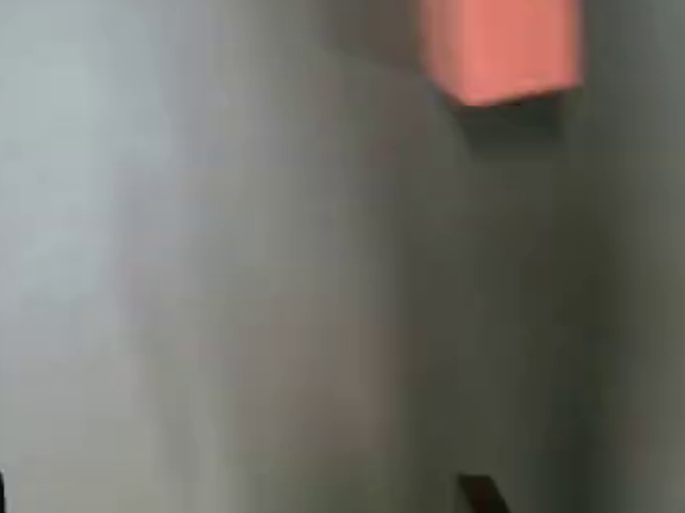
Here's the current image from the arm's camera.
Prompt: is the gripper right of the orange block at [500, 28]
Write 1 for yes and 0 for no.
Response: 0

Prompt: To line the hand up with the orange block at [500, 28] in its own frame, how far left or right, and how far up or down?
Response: 11.9 cm right, 12.9 cm up

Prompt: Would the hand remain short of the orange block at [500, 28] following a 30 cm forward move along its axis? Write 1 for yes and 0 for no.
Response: 0

